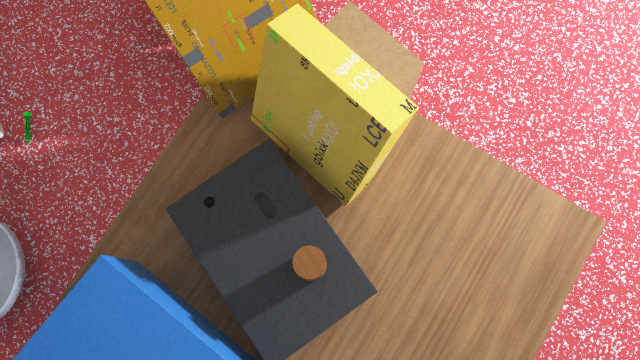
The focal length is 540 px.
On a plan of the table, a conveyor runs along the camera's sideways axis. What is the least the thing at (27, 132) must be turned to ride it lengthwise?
83 degrees
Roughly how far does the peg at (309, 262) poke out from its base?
3.3 centimetres
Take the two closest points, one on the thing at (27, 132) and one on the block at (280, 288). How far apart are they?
14.2 centimetres
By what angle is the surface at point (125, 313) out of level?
0 degrees
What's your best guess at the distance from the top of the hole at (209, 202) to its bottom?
0.9 centimetres
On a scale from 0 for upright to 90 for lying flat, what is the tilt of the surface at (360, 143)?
19 degrees
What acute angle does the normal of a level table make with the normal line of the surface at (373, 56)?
0 degrees
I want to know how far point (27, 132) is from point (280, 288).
25.3 centimetres
